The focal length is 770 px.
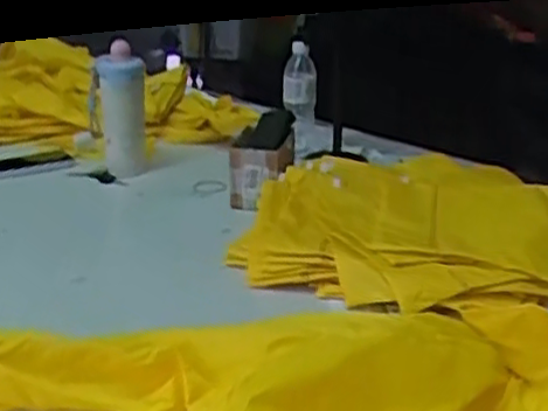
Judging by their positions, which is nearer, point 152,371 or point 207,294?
point 152,371

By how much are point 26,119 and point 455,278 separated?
1154 millimetres

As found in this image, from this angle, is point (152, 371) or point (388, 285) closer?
point (152, 371)

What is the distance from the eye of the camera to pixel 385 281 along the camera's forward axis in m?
0.940

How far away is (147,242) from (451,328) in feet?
2.186

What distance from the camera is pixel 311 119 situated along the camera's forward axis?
1.471m

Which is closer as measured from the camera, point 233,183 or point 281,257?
point 281,257

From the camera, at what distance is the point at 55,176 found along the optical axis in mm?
1417

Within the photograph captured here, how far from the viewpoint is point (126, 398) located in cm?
72.7

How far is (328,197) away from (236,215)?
0.171m

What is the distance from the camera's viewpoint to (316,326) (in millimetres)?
711

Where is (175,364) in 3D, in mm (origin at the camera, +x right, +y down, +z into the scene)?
(-92, 149, 728)

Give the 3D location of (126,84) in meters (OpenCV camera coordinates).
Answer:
(-0.251, -0.207, 1.335)

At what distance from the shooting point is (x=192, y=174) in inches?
56.23

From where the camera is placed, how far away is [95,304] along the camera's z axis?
1.331m

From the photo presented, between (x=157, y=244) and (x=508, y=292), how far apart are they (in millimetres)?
605

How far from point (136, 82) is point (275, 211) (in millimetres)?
379

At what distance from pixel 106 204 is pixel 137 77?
23.0cm

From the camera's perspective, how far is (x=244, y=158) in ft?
4.032

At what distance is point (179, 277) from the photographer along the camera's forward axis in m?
1.272

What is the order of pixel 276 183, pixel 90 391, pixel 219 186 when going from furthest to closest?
pixel 219 186
pixel 276 183
pixel 90 391

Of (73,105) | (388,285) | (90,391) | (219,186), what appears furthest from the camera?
(73,105)

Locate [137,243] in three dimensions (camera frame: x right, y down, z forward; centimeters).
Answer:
(-23.1, 6.4, 132.2)
